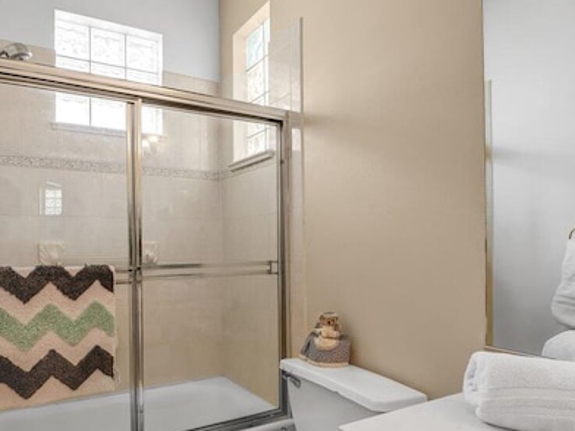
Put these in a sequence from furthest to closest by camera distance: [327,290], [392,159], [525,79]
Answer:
[327,290]
[392,159]
[525,79]

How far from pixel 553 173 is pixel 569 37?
0.31 metres

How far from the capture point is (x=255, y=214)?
2.04 meters

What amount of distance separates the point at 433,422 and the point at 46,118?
1676 millimetres

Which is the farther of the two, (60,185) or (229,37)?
(229,37)

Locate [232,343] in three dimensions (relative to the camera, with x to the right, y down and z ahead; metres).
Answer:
(-0.29, 0.67, 2.03)

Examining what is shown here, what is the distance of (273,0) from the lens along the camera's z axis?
2198 millimetres

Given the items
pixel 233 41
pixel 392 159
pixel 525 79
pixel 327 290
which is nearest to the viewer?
pixel 525 79

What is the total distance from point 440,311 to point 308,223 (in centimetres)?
73

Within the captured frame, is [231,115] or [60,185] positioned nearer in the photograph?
[60,185]

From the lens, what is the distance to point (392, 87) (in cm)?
153

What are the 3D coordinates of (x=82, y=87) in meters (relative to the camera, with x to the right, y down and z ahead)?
(-0.82, -0.51, 1.53)

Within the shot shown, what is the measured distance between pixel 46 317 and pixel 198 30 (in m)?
2.09

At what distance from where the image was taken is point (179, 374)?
1.83 meters

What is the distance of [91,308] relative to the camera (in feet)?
4.69

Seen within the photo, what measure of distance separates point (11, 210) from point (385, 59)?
1.52 meters

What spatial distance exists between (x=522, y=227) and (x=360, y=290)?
2.04ft

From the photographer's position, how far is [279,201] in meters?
2.05

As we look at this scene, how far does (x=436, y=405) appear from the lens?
1019 mm

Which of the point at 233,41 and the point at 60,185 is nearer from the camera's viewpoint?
the point at 60,185

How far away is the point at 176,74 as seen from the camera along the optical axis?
256 centimetres

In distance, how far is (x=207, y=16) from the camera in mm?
2706

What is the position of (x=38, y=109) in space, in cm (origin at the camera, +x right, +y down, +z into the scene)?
(-100, -43, 151)
